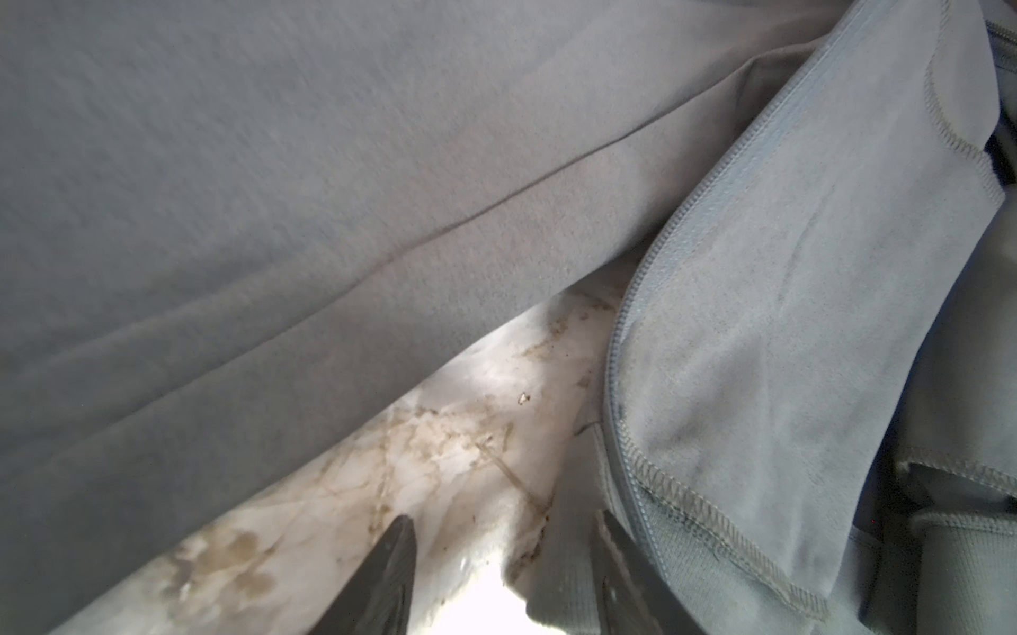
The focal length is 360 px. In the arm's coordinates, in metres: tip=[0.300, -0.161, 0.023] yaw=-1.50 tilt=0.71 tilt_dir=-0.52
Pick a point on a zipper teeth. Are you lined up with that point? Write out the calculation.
Zipper teeth: at (622, 329)
Going straight down, the gripper lands at: (478, 521)
Error right in the image: about 0.037 m
Error up in the image: about 0.053 m
Image right, in the arm's axes = (cos(yaw), sin(yaw)) = (cos(-1.50), sin(-1.50)) = (0.071, -0.997)
Image up, in the arm's axes = (-sin(yaw), cos(yaw)) = (0.997, 0.071)
Move = error right * image right + error up * image up = 0.037 * (0.071, -0.997) + 0.053 * (0.997, 0.071) = (0.055, -0.033) m
New position = tip + move = (0.300, -0.161) + (0.055, -0.033) = (0.355, -0.194) m
Distance to move = sqrt(0.055^2 + (-0.033)^2) = 0.064 m
Lined up (within 0.02 m)? 0.064 >= 0.02, so no
